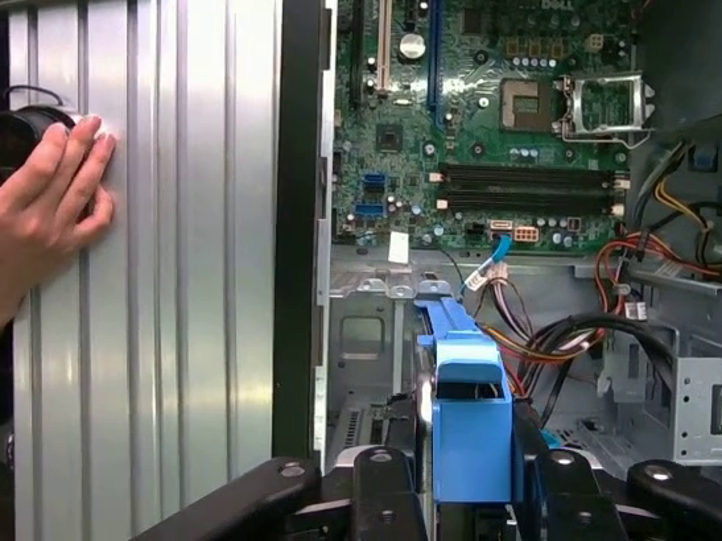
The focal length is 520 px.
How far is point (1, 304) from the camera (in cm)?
40.7
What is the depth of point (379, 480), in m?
0.100
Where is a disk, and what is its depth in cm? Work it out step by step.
Position in the image: (469, 414)
Edge pixels: (421, 401), (512, 401)
Apparent size = 512 − 421 = 91 px
Physical size ≈ 2.5 cm
Depth = focal length × physical size ÷ apparent size = 520 × 2.5 ÷ 91 = 14.3 cm
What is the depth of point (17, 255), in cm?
38.2
